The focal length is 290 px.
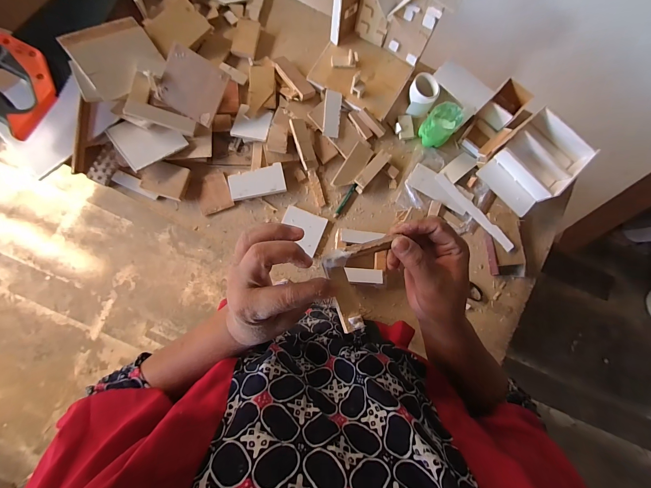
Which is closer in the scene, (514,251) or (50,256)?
(514,251)

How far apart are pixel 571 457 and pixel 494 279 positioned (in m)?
1.425

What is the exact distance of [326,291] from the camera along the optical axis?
0.236 meters

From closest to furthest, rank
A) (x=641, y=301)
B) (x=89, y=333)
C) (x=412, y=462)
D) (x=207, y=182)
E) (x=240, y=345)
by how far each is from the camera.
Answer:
(x=412, y=462)
(x=240, y=345)
(x=207, y=182)
(x=89, y=333)
(x=641, y=301)

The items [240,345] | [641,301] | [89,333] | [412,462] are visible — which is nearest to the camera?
[412,462]

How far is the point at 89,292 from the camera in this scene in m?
1.311

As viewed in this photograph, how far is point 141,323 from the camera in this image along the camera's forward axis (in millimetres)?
1290

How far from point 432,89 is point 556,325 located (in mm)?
1365

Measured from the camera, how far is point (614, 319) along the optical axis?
4.701 feet

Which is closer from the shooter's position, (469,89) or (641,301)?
(469,89)

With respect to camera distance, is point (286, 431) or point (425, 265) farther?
point (425, 265)

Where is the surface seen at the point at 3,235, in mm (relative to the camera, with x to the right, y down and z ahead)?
(-1458, -39, 1306)

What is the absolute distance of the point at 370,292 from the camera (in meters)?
0.542

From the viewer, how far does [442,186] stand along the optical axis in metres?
0.574

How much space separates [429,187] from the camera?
0.571 meters

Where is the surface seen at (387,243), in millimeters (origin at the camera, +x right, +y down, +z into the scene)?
(57, 0, 267)

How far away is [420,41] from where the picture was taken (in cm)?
53.6

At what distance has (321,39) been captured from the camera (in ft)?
2.018

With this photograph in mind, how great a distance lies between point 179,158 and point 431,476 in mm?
571

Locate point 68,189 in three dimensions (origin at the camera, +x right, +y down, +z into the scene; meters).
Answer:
(-1.202, -0.254, 1.351)

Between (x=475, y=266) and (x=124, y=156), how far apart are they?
2.235ft

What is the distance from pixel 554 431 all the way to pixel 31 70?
6.938 feet

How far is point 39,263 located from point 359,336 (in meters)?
1.609
